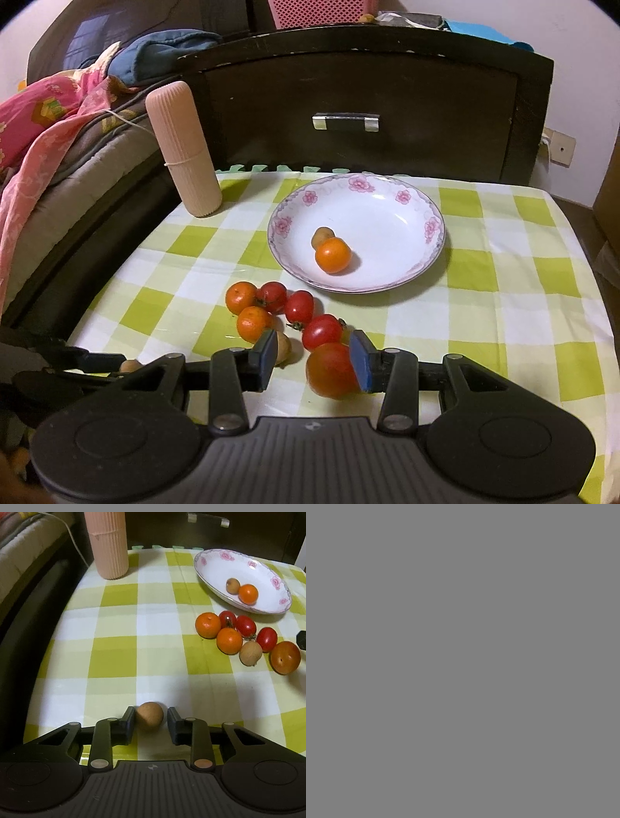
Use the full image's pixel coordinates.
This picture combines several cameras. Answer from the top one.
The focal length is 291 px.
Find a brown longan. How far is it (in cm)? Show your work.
Location: (322, 237)
Opposite edges: (311, 242), (331, 229)
Apparent size = sqrt((331 - 311)^2 + (242 - 229)^2) = 24 px
True size: about 2.4 cm
Depth = focal length * true size / apparent size = 291 * 2.4 / 24 = 29.1 cm
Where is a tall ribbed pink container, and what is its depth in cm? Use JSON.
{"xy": [184, 151], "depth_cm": 30.5}
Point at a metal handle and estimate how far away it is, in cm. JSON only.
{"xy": [345, 121], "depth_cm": 34.5}
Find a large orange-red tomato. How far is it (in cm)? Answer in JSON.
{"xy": [330, 371], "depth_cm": 18.7}
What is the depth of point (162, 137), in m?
0.284
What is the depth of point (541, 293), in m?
0.226
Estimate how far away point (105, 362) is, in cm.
19.7
